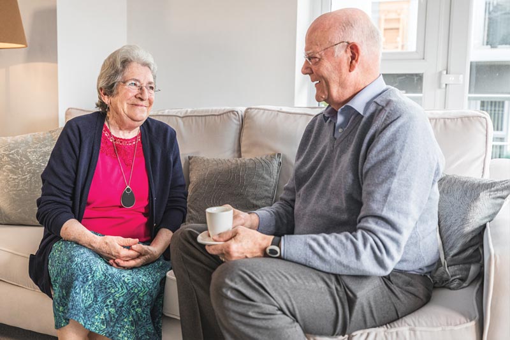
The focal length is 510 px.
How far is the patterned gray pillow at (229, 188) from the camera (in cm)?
202.5
